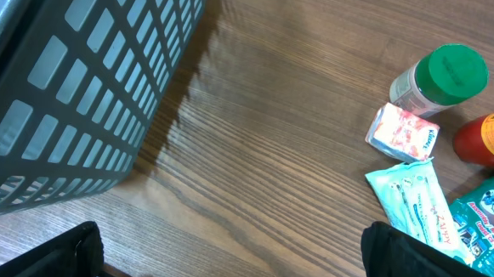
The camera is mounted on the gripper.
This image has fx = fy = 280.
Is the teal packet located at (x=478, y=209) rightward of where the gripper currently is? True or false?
True
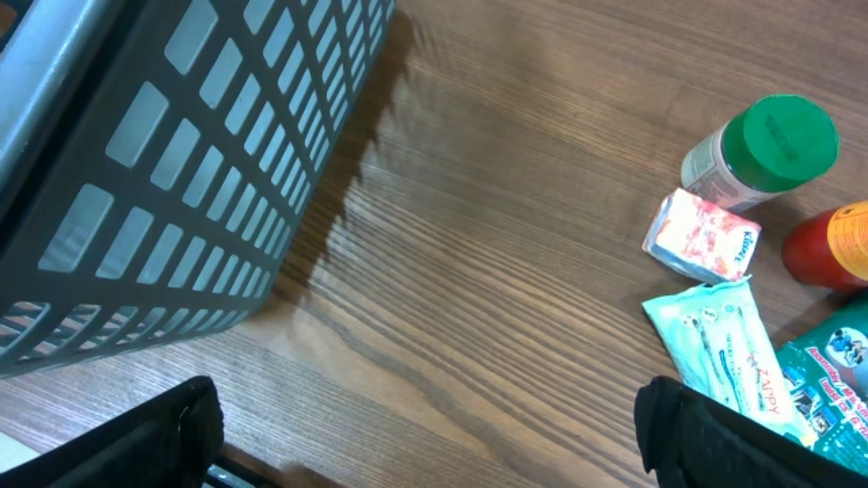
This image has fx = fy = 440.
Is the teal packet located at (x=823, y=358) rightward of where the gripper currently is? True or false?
True
